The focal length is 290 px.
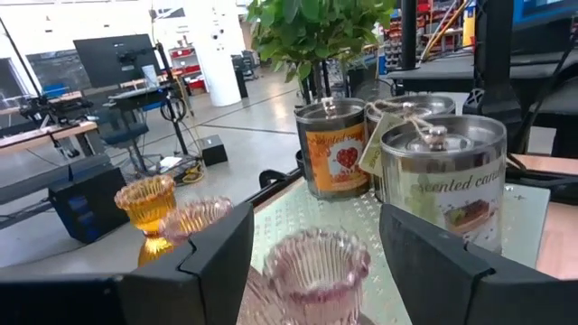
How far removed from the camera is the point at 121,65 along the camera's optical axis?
2.330 meters

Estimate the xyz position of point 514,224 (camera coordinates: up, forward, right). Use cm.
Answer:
(-4.9, 23.7, 18.3)

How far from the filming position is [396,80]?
955mm

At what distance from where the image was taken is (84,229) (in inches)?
82.29

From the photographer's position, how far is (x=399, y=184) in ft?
0.633

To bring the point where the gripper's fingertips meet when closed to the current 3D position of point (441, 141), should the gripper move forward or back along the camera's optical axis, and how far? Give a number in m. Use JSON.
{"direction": "forward", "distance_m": 0.086}

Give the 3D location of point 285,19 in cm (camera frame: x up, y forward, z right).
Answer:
(20.8, 41.7, -0.8)

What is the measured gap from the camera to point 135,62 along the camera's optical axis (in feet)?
7.856

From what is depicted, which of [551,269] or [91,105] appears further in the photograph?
[91,105]

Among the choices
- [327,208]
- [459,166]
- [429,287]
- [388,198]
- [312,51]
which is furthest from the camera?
[312,51]

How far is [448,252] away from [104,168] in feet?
8.517

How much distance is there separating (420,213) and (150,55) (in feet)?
9.095

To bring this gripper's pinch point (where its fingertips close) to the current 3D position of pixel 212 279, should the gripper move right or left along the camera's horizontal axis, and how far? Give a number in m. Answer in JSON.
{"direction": "left", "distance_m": 0.028}

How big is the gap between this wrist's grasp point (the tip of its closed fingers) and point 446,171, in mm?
104

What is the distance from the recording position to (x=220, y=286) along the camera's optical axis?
7.2 centimetres

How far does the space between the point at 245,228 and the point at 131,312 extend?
5.3 cm

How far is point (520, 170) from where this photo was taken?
557mm

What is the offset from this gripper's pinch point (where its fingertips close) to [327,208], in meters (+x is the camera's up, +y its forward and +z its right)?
(-0.029, 0.211, 0.029)

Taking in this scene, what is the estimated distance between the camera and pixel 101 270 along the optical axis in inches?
71.95

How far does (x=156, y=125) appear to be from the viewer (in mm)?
4121

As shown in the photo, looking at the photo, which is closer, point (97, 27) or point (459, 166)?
point (459, 166)

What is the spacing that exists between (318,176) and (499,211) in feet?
0.555

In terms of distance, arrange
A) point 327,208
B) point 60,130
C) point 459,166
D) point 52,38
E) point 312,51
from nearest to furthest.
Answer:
point 459,166, point 327,208, point 312,51, point 60,130, point 52,38

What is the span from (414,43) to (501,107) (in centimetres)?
54.7

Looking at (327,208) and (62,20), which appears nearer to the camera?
(327,208)

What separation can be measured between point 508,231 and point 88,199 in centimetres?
247.9

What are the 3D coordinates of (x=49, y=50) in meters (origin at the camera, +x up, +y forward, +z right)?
(1.368, 3.454, -2.894)
